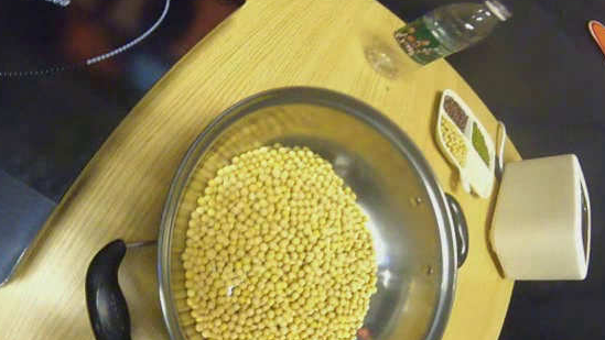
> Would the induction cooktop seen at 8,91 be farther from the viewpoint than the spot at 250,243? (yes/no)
no
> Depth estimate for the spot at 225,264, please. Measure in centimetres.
about 22.7 cm
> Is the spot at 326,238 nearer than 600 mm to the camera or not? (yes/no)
yes
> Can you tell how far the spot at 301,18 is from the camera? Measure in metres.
about 0.394 m
